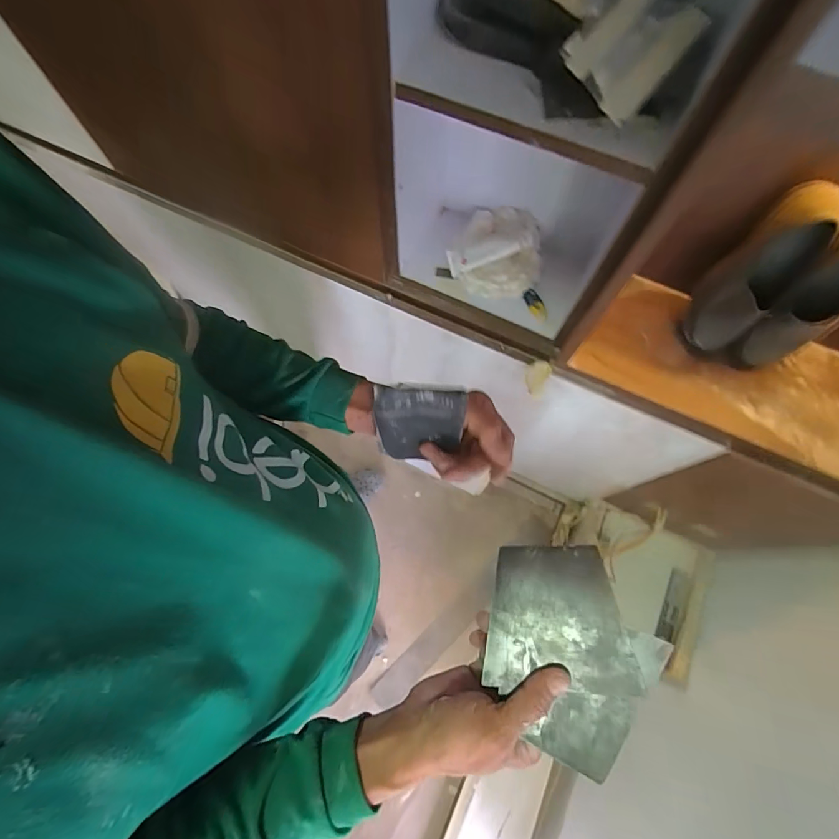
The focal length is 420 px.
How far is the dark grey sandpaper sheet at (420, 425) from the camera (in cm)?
35.8
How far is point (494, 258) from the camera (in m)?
0.79
